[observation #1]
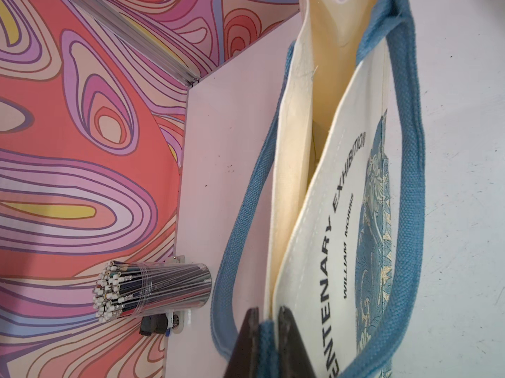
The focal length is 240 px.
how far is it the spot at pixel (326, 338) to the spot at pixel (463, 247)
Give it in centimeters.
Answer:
26.2
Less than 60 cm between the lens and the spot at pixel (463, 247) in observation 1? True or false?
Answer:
true
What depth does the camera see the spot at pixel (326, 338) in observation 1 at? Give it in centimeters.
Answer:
11.8
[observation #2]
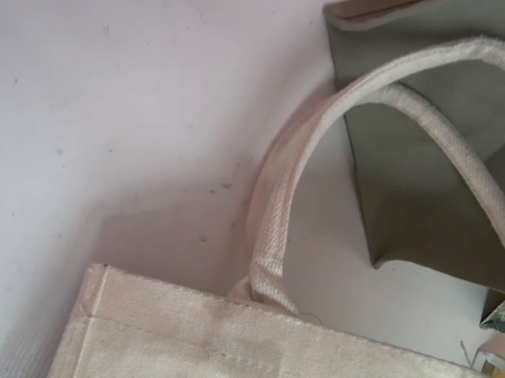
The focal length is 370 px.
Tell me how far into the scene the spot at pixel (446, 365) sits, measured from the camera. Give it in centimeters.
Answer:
16.1
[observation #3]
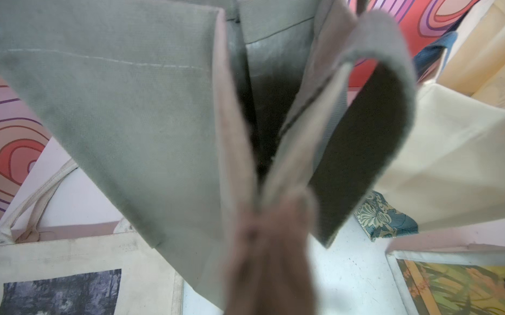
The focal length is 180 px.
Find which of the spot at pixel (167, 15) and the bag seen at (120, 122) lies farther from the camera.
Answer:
bag seen at (120, 122)
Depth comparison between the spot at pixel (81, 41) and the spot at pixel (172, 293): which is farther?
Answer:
spot at pixel (172, 293)
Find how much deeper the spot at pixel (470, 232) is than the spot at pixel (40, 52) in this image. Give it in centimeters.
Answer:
23.5
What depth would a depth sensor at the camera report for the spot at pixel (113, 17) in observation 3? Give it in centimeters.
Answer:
7.5
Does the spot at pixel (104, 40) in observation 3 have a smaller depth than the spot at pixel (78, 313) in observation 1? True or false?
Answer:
true
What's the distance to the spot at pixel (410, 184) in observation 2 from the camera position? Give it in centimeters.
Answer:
28.7
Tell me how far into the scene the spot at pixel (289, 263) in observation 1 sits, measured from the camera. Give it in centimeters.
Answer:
9.5
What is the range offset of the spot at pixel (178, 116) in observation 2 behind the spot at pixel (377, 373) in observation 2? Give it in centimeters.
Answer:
7.2
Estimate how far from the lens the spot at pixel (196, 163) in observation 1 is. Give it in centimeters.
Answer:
63.8
